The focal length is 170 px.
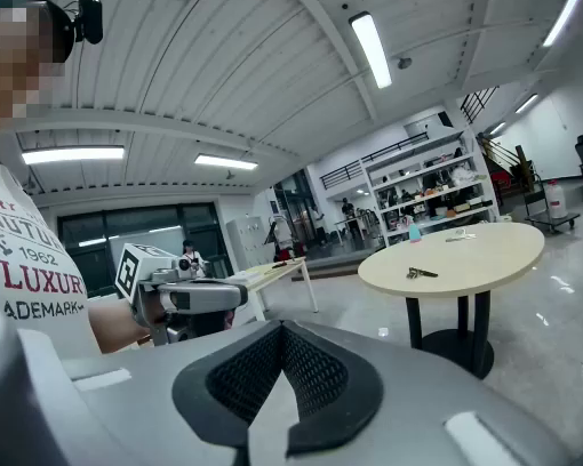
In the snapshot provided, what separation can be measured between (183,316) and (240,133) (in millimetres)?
2973

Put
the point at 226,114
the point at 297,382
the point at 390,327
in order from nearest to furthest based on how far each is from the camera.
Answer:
the point at 297,382
the point at 390,327
the point at 226,114

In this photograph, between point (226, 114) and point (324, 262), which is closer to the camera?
point (226, 114)

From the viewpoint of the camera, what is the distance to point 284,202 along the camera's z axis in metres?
4.960

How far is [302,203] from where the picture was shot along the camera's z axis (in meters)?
5.123

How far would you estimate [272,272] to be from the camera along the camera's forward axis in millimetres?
1720

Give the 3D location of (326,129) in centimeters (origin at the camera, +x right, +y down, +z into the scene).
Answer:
(70.8, -205.1, 309.6)

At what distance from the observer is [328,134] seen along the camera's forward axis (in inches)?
130.05

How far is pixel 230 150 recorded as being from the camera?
282.3 centimetres

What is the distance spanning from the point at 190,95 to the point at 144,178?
2.073 metres

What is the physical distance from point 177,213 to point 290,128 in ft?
10.439

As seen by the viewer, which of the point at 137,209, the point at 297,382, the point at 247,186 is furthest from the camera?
the point at 247,186

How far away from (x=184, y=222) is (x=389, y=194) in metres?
4.335

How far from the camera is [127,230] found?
2.803 meters

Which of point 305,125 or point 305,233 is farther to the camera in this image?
point 305,233

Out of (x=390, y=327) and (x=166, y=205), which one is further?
(x=166, y=205)

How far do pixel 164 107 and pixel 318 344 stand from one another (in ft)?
8.203

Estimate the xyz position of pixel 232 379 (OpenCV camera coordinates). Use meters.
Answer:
(-0.026, 0.067, 0.062)

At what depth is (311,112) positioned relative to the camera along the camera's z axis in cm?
244.2

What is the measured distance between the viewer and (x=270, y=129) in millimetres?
2642

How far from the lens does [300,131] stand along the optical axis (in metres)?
2.960

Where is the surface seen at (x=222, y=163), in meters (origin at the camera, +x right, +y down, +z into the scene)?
(-1.142, -1.151, 2.615)

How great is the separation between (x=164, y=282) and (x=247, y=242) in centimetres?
418.1
